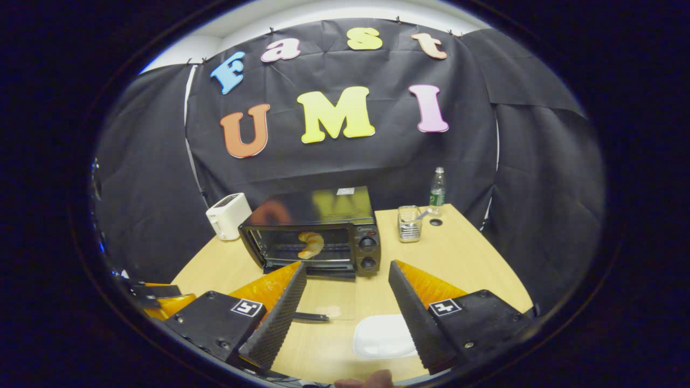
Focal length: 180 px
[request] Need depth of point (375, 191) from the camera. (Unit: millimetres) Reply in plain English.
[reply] Point (375, 191) has a depth from the camera of 845 millimetres.
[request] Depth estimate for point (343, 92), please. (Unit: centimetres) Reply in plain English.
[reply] The distance between the lens and point (343, 92) is 69.0 centimetres.
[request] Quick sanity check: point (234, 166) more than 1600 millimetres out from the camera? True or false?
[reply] False.
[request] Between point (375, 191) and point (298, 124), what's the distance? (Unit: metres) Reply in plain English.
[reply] The Euclidean distance from point (375, 191) to point (298, 124) measures 0.533 metres.
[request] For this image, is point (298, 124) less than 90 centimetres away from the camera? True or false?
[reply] True.
